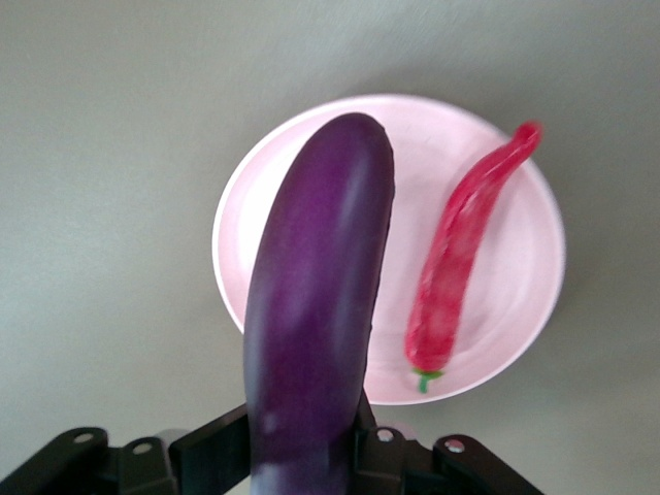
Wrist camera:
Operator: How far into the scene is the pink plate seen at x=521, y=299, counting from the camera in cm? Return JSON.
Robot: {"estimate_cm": 23.1}
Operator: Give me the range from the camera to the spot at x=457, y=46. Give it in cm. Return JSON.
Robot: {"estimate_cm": 19.3}
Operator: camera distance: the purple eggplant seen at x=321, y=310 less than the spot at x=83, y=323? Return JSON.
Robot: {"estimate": true}
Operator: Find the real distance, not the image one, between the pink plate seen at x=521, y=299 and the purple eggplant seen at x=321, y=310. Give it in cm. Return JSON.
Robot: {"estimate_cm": 17.1}
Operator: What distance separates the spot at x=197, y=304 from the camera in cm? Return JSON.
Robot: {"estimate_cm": 28.5}
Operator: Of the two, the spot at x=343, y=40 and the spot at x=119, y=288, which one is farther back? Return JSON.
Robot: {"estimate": "spot at x=119, y=288"}
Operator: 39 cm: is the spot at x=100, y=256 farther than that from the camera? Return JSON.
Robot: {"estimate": false}
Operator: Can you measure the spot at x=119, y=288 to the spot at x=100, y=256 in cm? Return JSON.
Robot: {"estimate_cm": 2.7}
